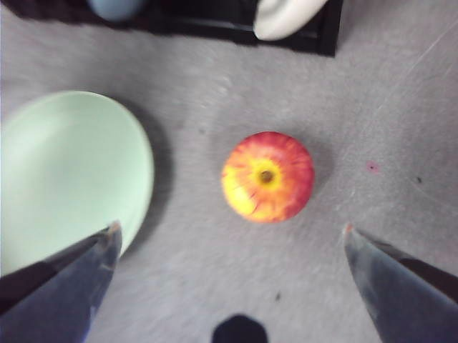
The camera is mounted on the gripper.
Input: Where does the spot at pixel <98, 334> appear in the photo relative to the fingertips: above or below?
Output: below
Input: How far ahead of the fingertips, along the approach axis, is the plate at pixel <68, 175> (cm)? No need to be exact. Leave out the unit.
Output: 19
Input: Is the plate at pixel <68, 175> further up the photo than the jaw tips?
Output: yes
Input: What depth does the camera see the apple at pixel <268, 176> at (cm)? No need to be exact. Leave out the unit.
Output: 23
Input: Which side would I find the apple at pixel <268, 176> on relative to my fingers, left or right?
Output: right
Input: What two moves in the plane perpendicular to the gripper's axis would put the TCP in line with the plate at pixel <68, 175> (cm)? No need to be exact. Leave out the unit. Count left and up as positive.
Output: (17, -5)
